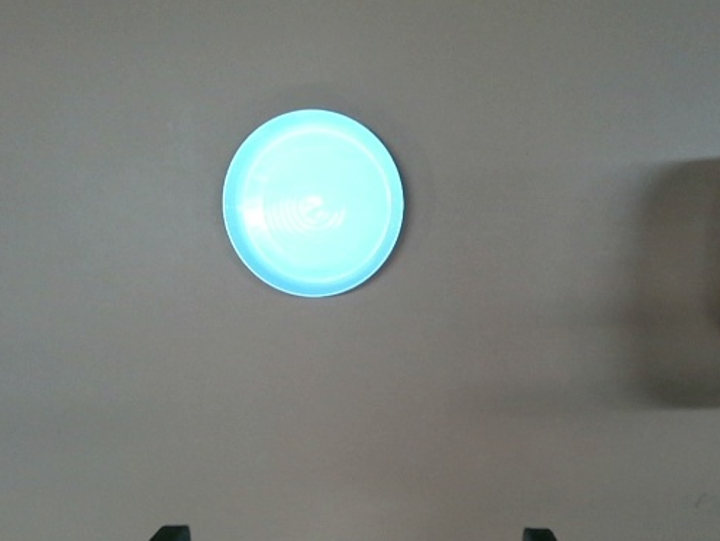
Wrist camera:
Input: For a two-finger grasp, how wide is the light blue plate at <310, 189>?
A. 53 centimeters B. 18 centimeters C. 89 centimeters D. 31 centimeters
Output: B.
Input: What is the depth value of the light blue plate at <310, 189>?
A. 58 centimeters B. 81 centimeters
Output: A.
